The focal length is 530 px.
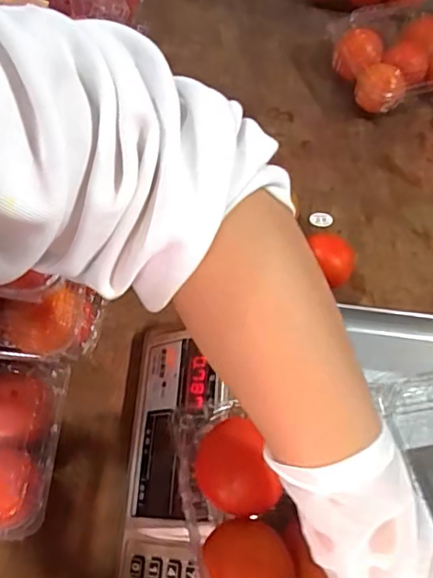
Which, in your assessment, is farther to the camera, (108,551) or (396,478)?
(108,551)

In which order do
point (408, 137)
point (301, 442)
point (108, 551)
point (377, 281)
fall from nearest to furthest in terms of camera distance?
point (301, 442)
point (108, 551)
point (377, 281)
point (408, 137)

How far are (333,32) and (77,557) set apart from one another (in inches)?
28.02

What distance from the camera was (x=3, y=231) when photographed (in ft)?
0.553

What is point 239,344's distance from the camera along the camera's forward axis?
0.728 ft

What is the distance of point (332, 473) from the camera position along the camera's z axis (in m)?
0.240

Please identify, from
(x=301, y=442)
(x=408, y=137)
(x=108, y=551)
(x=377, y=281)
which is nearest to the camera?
(x=301, y=442)

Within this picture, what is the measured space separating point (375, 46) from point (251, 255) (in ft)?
2.096

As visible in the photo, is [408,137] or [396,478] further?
[408,137]

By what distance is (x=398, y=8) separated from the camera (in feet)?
2.414

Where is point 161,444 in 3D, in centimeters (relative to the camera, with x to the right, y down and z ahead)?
(-5.1, 13.7, 47.6)

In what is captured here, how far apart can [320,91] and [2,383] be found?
1.991ft

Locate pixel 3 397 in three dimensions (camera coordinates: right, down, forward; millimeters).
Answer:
(-190, 95, 456)

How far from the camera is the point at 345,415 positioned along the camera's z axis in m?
0.235

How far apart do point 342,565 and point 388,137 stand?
613 millimetres

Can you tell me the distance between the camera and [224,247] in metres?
0.206

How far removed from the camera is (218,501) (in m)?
0.353

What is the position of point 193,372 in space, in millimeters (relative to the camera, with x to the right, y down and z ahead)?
(-23, 76, 489)

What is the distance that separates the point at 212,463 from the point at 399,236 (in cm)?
43.6

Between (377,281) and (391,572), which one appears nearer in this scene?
(391,572)

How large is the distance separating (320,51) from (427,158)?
8.34 inches

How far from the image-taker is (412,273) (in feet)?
2.132

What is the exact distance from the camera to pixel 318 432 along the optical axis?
236 millimetres
